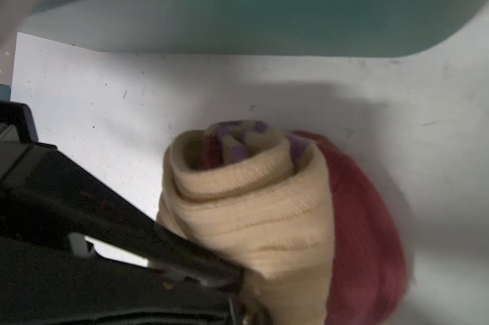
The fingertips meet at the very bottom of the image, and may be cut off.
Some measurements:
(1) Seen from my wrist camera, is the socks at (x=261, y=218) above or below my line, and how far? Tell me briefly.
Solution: Around 3.4 cm up, I think.
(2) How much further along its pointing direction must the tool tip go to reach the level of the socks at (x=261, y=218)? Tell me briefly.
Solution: 0.7 cm.
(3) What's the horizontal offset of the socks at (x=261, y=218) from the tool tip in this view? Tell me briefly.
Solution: My estimate is 0.5 cm right.
